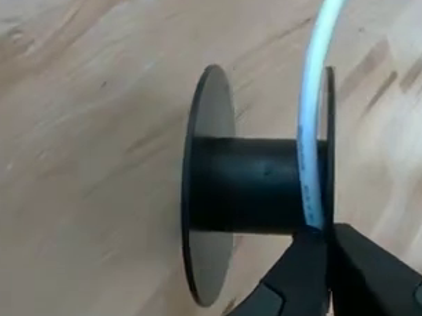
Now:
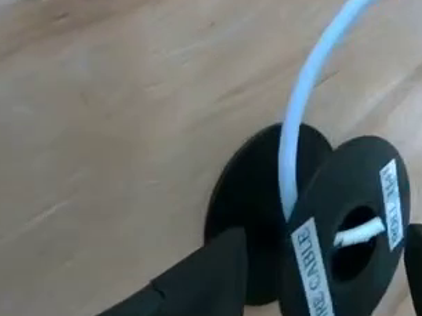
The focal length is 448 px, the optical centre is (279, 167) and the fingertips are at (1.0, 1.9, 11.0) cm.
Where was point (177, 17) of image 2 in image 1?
[64, 82]
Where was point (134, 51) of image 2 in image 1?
[20, 122]
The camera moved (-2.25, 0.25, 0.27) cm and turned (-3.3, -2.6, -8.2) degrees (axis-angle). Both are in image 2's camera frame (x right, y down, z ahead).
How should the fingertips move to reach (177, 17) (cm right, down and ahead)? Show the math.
In image 1: (64, 82)
Lens distortion: small
Without the rotation = (64, 82) rotated by (3.3, 2.6, 8.2) degrees = (101, 29)
Shift in x = 101 - 177 = -76 px
Pixels from centre = 101 - 279 = -178 px
Depth = (focal length * move right - pixels from centre * move ahead) / shift = (448 * (-2.25) - (-178) * 0.27) / (-76) = (-1008 - (-48.06)) / (-76) = -959.94 / (-76) = 12.6 cm
Right of the camera = (x - centre x) * depth / focal length = (177 - 279) * 12.6 / 448 = -2.9 cm
Down from the camera = (y - centre y) * depth / focal length = (17 - 167) * 12.6 / 448 = -4.2 cm
From the fingertips = (right, down, depth) - fingertips = (-2.9, -4.2, 12.6) - (1.0, 1.9, 11.0) = (-3.9, -6.1, 1.6) cm
If I closed now, would that point be between the fingertips? no
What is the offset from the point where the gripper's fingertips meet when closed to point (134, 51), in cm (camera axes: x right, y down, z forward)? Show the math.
In image 1: (20, 122)
Lens distortion: small
Without the rotation = (20, 122) rotated by (3.3, 2.6, 8.2) degrees = (55, 63)
Shift in x = 55 - 134 = -79 px
Pixels from centre = 55 - 279 = -224 px
Depth = (focal length * move right - pixels from centre * move ahead) / shift = (448 * (-2.25) - (-224) * 0.27) / (-79) = (-1008 - (-60.48)) / (-79) = -947.52 / (-79) = 12.0 cm
Right of the camera = (x - centre x) * depth / focal length = (134 - 279) * 12.0 / 448 = -3.9 cm
Down from the camera = (y - centre y) * depth / focal length = (51 - 167) * 12.0 / 448 = -3.1 cm
From the fingertips = (right, down, depth) - fingertips = (-3.9, -3.1, 12.0) - (1.0, 1.9, 11.0) = (-4.9, -5.0, 1.0) cm
If I closed now, would that point be between the fingertips? no
